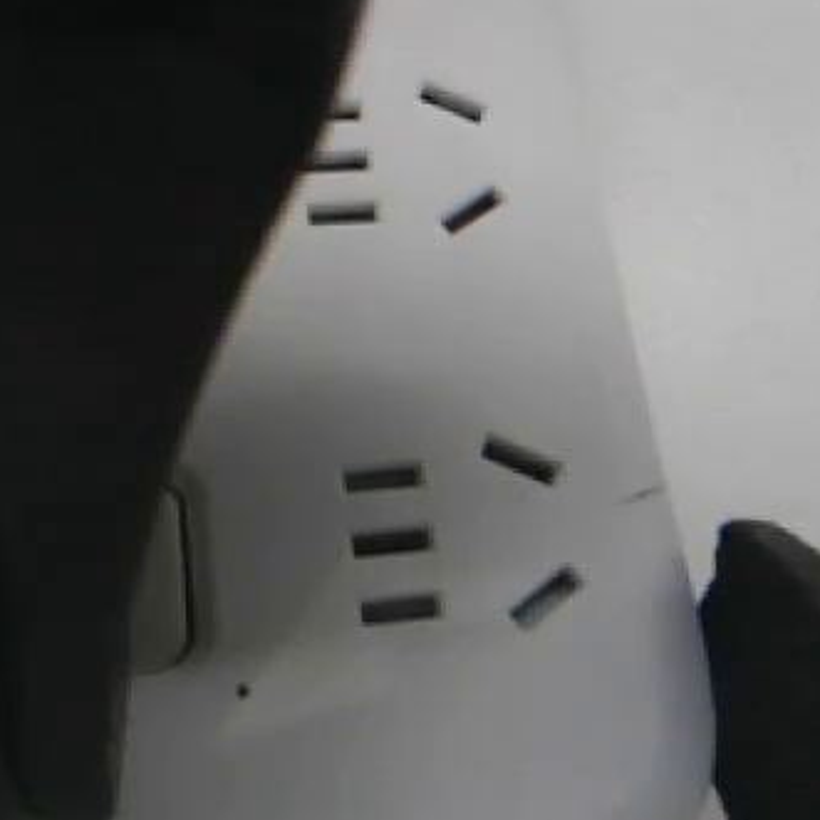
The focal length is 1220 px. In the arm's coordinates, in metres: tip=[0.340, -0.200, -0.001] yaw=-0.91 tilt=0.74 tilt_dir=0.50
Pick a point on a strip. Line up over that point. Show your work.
Strip: at (536, 732)
Spot straight below the gripper: (347, 653)
Offset right in the image ≈ 0.016 m
Offset up in the image ≈ -0.007 m
Image right, in the arm's axes = (cos(yaw), sin(yaw)) = (cos(-0.91), sin(-0.91)) = (0.614, -0.790)
Image up, in the arm's axes = (-sin(yaw), cos(yaw)) = (0.790, 0.614)
Move = offset right × image right + offset up × image up = 0.016 × (0.614, -0.790) + (-0.007) × (0.790, 0.614) = (0.004, -0.017) m
Goal = tip + move = (0.340, -0.200) + (0.004, -0.017) = (0.344, -0.217) m
Distance to move = √(0.004² + (-0.017)²) = 0.017 m
Already lined up (within 0.02 m)? 0.017 < 0.02, so yes
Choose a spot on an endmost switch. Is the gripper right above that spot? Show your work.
Endmost switch: at (169, 578)
Spot straight below the gripper: (347, 653)
Offset right in the image ≈ -0.017 m
Offset up in the image ≈ 0.006 m
Image right, in the arm's axes = (cos(yaw), sin(yaw)) = (cos(-0.91), sin(-0.91)) = (0.614, -0.790)
Image up, in the arm's axes = (-sin(yaw), cos(yaw)) = (0.790, 0.614)
Move = offset right × image right + offset up × image up = -0.017 × (0.614, -0.790) + 0.006 × (0.790, 0.614) = (-0.006, 0.017) m
Goal = tip + move = (0.340, -0.200) + (-0.006, 0.017) = (0.334, -0.183) m
Distance to move = √((-0.006)² + 0.017²) = 0.018 m
Lined up (within 0.02 m)? 0.018 < 0.02, so yes
